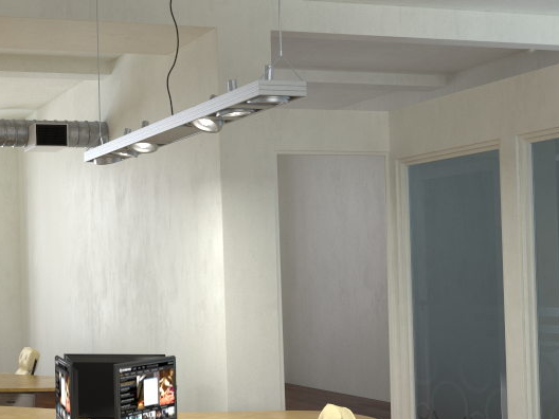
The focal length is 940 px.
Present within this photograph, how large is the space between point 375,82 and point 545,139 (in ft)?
16.4

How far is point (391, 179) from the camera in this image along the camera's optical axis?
9631mm

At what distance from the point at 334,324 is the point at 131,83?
6.46 meters

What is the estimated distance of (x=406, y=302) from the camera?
31.1 feet

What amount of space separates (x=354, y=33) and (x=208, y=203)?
7.08 ft

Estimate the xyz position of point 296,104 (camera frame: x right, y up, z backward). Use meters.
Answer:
(0.22, 1.58, -14.90)

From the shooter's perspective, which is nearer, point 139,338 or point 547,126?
point 547,126

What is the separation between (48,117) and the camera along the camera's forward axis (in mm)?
13287

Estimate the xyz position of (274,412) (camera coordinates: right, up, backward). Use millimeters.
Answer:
(-34, -1679, -8006)

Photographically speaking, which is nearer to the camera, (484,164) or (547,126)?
(547,126)

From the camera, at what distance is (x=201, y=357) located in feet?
29.6

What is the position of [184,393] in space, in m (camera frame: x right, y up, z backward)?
(-0.90, -1.81, -9.35)

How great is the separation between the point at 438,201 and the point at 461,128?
716mm

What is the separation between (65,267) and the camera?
41.4 ft

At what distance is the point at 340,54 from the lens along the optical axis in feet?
38.5

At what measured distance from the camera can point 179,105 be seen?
9.49 meters

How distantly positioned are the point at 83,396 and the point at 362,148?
3835mm

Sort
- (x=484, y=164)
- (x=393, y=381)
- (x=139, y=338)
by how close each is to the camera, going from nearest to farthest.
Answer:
(x=484, y=164), (x=393, y=381), (x=139, y=338)

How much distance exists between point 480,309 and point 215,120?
11.6ft

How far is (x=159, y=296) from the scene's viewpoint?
988 cm

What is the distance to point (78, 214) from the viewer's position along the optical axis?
39.8ft

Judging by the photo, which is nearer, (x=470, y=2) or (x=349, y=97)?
(x=470, y=2)

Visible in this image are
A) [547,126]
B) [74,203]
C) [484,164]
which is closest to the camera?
[547,126]
